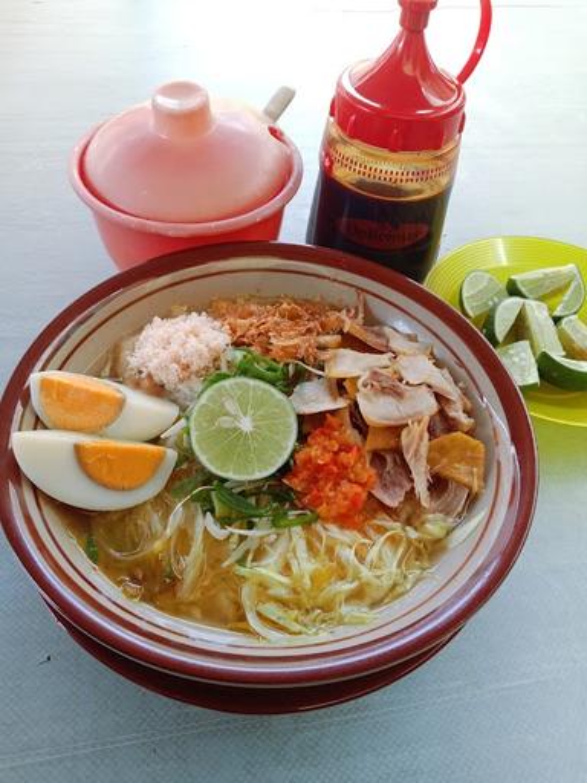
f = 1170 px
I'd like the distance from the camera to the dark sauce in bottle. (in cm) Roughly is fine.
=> 52 cm.
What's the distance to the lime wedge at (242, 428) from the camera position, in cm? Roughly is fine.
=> 46 cm.
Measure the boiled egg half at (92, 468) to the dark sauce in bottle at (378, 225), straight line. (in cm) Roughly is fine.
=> 17 cm.
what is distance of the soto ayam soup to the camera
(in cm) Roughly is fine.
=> 45 cm.
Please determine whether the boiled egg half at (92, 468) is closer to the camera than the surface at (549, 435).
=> Yes.
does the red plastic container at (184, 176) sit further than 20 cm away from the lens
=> Yes.
